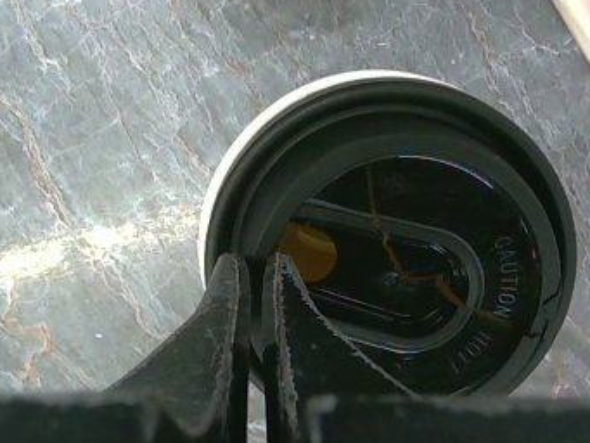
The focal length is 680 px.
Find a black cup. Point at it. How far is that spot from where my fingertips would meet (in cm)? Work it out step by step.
Where the fingertips would meet: at (259, 271), depth ~ 14.9 cm
Black cup: at (419, 213), depth ~ 15.0 cm
Ahead = object depth - fingertip depth = 15.0 - 14.9 = 0.1 cm
Right of the fingertips ~ 3.5 cm
Down from the fingertips ~ -1.2 cm
Straight-line distance = sqrt(ahead**2 + right**2 + down**2) = sqrt(0.1**2 + 3.5**2 + (-1.2)**2) = 3.7 cm
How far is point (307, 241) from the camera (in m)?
0.15
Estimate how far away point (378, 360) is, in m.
0.15
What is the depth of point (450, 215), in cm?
14.9
